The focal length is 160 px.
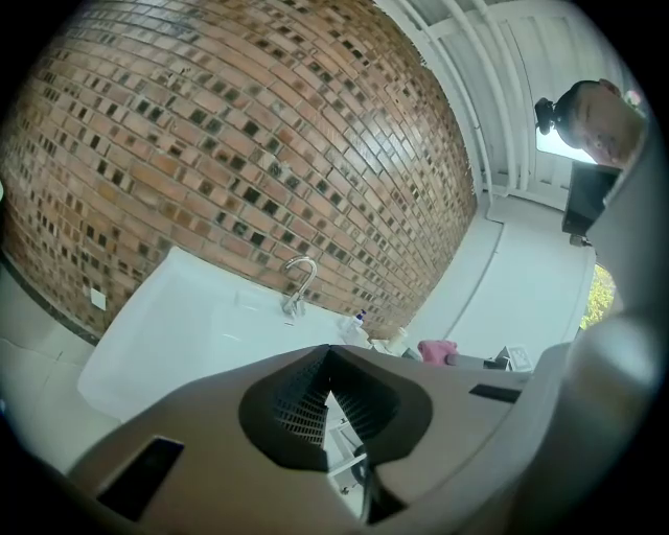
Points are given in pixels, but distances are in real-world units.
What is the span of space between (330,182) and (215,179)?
0.42 metres

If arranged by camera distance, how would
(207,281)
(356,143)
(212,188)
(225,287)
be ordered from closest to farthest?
1. (212,188)
2. (207,281)
3. (225,287)
4. (356,143)

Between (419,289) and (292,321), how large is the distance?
1.20 meters

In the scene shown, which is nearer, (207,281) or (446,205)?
(207,281)

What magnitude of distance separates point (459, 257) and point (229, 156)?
203.1 cm

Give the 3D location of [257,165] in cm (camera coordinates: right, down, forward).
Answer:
(-24.8, -33.1, 45.1)

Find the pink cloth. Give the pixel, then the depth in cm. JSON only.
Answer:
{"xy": [438, 350], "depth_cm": 26.6}

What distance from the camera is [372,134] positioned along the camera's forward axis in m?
0.58

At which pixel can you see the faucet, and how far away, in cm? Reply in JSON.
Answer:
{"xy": [294, 304], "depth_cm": 65.1}

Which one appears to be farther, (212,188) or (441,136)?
(441,136)

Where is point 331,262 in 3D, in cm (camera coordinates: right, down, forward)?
(0.2, -0.5, 75.3)

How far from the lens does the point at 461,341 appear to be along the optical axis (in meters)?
1.11

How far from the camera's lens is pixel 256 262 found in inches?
23.10

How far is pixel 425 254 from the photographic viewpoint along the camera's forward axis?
3.750 feet

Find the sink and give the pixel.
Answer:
(179, 335)

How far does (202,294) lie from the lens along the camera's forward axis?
1.370ft

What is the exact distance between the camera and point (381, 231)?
0.82 meters

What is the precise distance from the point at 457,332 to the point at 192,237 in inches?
76.63

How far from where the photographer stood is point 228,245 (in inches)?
20.11

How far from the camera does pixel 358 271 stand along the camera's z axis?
858 mm
